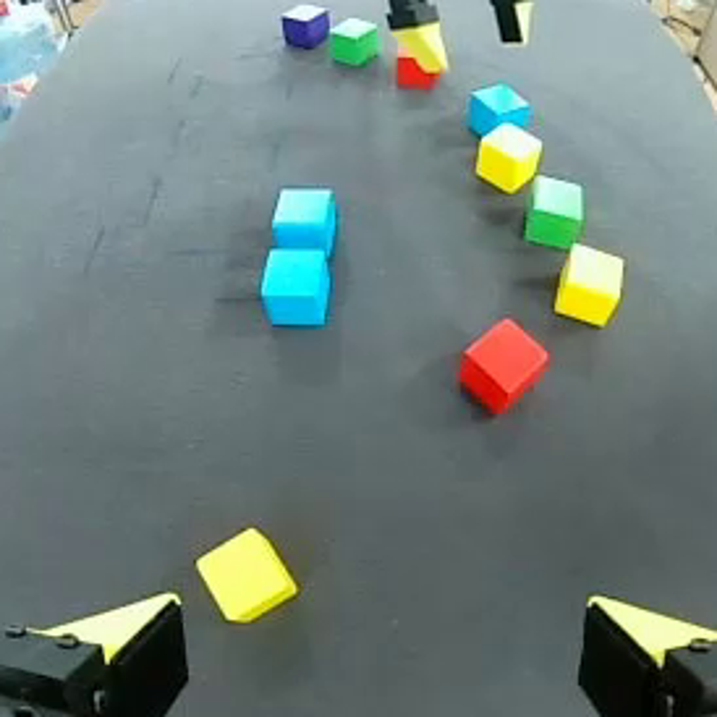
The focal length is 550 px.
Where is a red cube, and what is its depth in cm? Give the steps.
Pixel: (503, 359)
Opposite edges: (472, 394), (530, 337)
Size in the image = sqrt((530 - 472)^2 + (394 - 337)^2) = 81 px
Actual size: about 4.0 cm
Depth = focal length * actual size / size in the image = 550 * 4.0 / 81 = 27.2 cm
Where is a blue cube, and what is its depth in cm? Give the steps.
Pixel: (294, 273)
Opposite edges: (297, 249), (297, 325)
Size in the image = 325 - 249 = 76 px
Actual size: about 4.1 cm
Depth = focal length * actual size / size in the image = 550 * 4.1 / 76 = 29.7 cm
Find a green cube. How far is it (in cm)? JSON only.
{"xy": [556, 202], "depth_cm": 29.8}
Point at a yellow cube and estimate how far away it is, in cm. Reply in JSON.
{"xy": [247, 577], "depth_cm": 22.1}
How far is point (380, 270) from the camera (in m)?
0.314
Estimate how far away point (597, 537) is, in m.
0.251
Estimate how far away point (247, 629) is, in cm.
23.8
